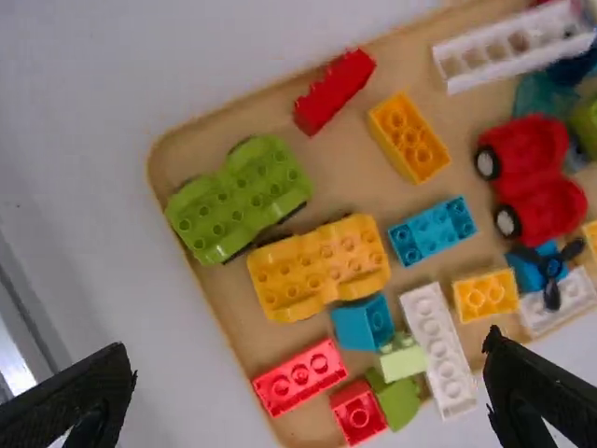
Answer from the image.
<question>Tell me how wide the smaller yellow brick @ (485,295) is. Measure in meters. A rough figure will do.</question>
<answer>My estimate is 0.03 meters.</answer>
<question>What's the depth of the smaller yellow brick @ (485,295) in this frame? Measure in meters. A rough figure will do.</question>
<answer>Depth: 0.27 meters.</answer>
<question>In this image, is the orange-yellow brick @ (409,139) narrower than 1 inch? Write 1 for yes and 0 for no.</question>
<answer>0</answer>
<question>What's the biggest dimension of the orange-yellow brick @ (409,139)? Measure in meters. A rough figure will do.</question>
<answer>I'd put the orange-yellow brick @ (409,139) at 0.07 meters.</answer>
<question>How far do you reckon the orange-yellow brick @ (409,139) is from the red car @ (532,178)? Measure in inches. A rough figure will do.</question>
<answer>Looks like 4 inches.</answer>
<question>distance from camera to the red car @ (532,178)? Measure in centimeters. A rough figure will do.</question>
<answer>It's about 27 centimeters away.</answer>
